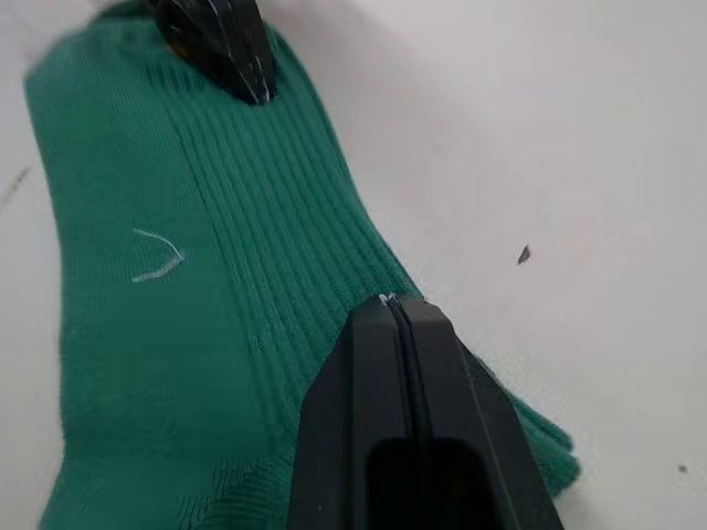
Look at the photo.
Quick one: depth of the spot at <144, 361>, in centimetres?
10.0 cm

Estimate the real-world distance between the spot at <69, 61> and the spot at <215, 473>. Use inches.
5.9 in

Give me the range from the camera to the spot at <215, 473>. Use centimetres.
8.7 cm

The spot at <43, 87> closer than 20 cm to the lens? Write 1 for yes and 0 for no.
1

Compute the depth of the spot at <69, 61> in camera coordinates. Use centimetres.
15.2 cm

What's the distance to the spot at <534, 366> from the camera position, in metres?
0.108 m

